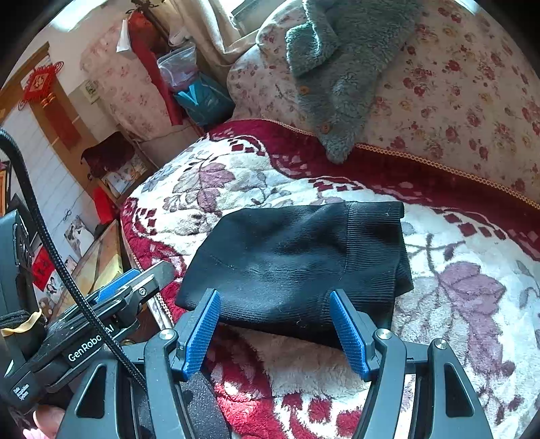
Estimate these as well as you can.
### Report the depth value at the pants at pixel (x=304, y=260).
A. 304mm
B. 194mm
B

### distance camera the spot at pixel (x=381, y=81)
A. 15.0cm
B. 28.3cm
B

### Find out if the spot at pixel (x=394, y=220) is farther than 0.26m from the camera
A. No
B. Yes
A

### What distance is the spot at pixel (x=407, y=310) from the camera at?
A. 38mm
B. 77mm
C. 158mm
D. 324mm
C

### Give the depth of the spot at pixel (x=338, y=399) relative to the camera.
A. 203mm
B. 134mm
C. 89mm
B

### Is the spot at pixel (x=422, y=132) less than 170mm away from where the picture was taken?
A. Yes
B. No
B

